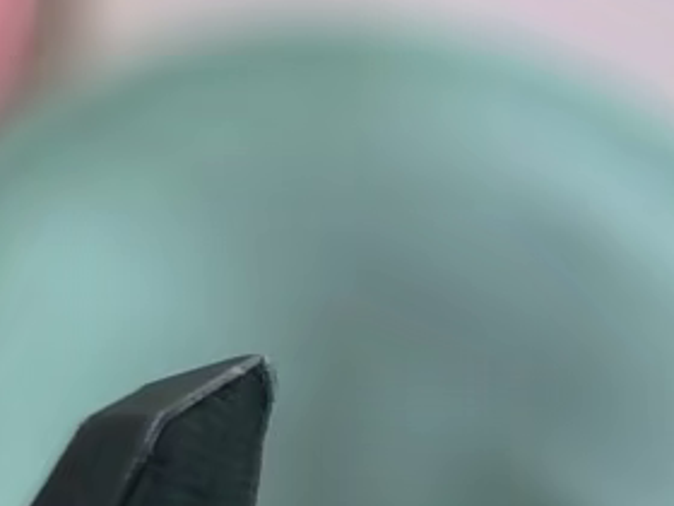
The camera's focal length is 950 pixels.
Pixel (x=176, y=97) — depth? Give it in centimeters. 19.9
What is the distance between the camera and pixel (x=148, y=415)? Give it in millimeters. 78
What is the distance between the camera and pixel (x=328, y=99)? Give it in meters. 0.205
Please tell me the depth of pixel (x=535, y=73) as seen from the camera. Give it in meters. 0.232
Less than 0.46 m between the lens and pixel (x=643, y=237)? yes
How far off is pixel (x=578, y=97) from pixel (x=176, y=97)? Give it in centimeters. 8.7
